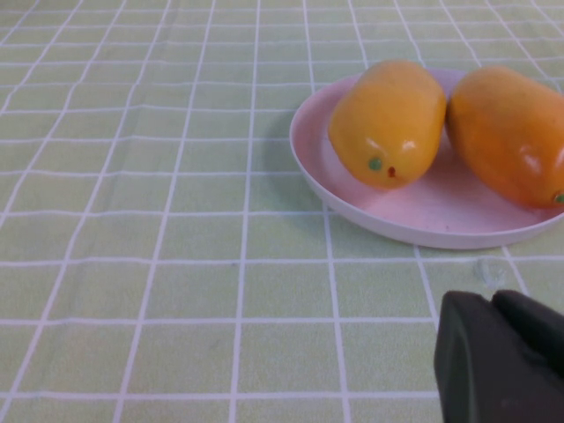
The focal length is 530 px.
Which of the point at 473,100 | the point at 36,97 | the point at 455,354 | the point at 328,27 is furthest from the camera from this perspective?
the point at 328,27

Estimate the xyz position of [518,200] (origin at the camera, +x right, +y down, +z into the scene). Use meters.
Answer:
(0.134, -0.010, 0.298)

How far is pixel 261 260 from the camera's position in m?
0.294

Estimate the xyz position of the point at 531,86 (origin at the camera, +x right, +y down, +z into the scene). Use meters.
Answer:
(0.149, -0.078, 0.315)

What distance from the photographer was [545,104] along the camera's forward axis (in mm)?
296

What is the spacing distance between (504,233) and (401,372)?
0.309 feet

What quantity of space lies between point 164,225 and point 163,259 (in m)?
0.028

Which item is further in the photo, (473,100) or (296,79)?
(296,79)

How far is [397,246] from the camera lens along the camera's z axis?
0.985 feet

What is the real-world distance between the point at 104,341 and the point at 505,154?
0.232 m

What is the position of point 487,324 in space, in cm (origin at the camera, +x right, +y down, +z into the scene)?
(3.6, 1.8, 9.3)

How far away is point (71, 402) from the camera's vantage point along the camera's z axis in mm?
234

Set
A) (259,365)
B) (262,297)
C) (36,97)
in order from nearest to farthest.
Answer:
(259,365), (262,297), (36,97)

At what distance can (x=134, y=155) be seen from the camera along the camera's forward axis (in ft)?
1.213

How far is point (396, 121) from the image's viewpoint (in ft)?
0.960

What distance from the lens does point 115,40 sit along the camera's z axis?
512 mm

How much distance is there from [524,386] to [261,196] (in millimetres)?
269

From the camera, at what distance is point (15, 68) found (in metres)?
0.473

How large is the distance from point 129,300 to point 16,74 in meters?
0.294

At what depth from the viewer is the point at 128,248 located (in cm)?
30.3

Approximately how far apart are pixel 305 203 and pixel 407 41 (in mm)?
255

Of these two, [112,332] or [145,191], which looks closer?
[112,332]

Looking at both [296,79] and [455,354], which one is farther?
[296,79]
